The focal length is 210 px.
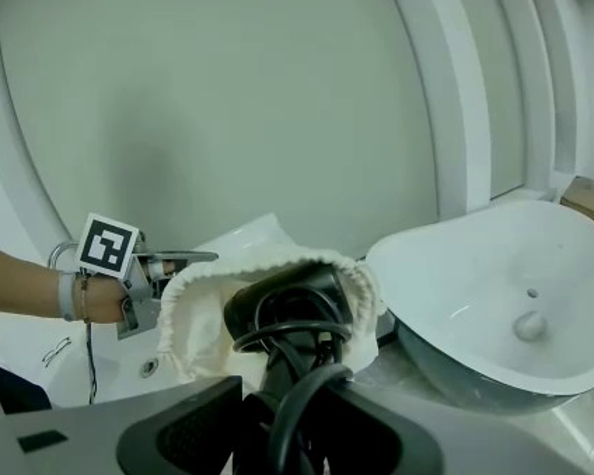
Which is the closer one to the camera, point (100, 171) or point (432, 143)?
point (100, 171)

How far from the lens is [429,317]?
31.30 inches

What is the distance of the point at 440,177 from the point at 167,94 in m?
1.146

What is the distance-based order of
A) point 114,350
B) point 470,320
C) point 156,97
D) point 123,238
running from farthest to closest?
point 470,320
point 156,97
point 114,350
point 123,238

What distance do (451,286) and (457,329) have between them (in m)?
0.197

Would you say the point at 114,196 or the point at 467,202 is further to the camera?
the point at 467,202

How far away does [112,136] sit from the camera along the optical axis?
547mm

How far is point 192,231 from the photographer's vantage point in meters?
0.719

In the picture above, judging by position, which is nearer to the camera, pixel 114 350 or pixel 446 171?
pixel 114 350

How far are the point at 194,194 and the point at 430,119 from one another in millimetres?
1027

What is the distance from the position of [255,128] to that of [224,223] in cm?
34.4

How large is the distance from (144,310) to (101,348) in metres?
0.507

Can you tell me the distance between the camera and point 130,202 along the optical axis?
2.053 feet

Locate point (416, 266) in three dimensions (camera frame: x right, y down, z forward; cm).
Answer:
(45.8, 10.0, 74.6)

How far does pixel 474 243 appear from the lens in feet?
2.719

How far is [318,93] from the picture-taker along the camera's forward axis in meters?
0.698

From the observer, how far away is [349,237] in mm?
904

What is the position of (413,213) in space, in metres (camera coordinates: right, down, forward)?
(0.560, -0.127, 0.963)

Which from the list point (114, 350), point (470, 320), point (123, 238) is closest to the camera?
point (123, 238)

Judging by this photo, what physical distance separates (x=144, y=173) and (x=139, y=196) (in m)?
0.084

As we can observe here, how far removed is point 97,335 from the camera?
1.466 ft

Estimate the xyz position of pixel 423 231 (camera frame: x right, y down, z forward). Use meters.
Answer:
(0.489, -0.034, 0.762)

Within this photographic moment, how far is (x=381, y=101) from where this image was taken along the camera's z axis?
2.502ft
